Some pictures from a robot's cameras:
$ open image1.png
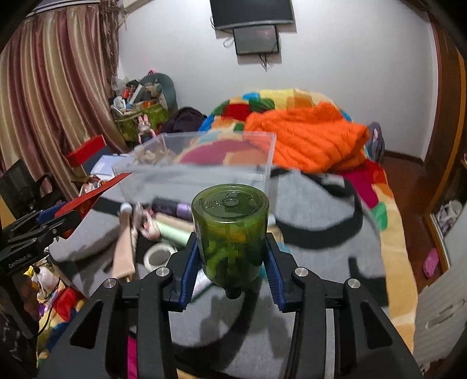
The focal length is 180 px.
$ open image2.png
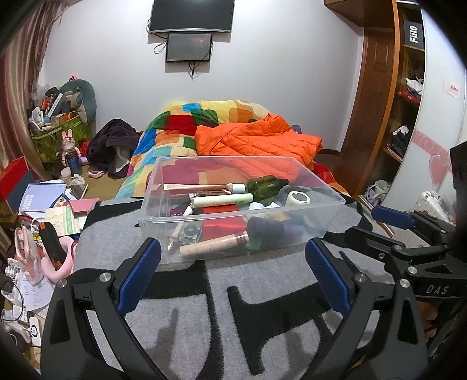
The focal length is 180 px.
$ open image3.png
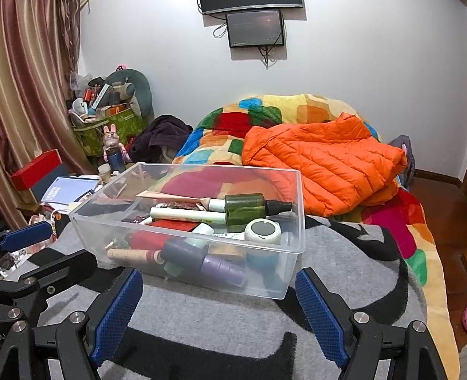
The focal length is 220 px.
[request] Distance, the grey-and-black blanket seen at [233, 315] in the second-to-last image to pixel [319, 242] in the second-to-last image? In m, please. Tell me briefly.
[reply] I'd say 0.117 m.
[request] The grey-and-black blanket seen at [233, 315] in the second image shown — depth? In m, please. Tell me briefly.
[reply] 0.145 m from the camera.
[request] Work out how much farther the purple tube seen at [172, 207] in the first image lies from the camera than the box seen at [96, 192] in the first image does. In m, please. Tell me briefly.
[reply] My estimate is 0.071 m.
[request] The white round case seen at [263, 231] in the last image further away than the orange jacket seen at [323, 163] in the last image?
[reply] no
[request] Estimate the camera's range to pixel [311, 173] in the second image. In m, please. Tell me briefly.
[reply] Looks like 0.287 m.
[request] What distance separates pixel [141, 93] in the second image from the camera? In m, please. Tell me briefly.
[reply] It's about 1.359 m away.
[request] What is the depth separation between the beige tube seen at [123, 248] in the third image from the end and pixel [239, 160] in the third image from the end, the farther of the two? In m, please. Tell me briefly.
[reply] About 0.178 m further away.
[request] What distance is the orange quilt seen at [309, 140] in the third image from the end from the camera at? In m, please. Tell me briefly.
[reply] It's about 0.502 m away.
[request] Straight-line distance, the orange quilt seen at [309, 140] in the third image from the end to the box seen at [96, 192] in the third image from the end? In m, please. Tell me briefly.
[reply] Around 0.546 m.
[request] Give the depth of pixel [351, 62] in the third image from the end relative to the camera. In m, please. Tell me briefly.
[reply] It's about 1.031 m away.
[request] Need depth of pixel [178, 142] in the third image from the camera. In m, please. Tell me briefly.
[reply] The camera is 1.007 m from pixel [178, 142] in the third image.
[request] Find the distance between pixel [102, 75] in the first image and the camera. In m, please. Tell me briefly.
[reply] It's roughly 1.339 m from the lens.
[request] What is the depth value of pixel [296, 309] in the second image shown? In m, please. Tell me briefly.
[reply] Close to 0.151 m.
